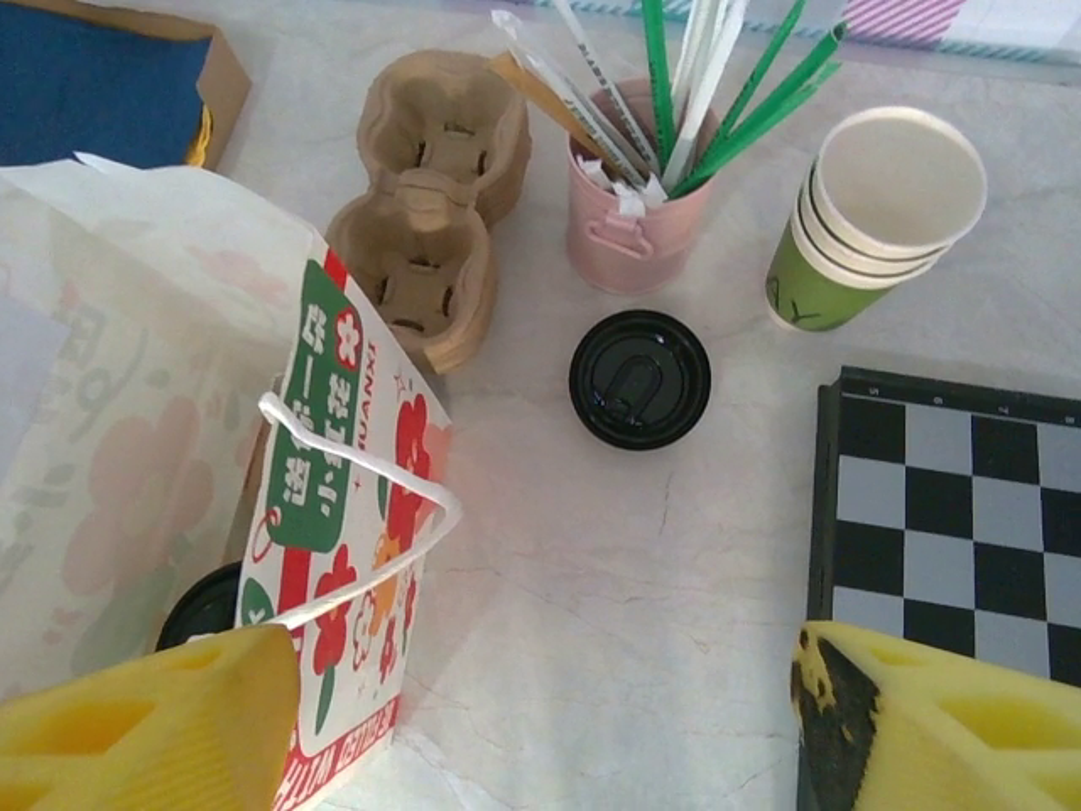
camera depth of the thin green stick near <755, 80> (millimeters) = 359
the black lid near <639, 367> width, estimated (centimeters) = 8.9
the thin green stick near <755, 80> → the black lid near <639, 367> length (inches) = 7.1
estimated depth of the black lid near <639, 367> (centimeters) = 44.0
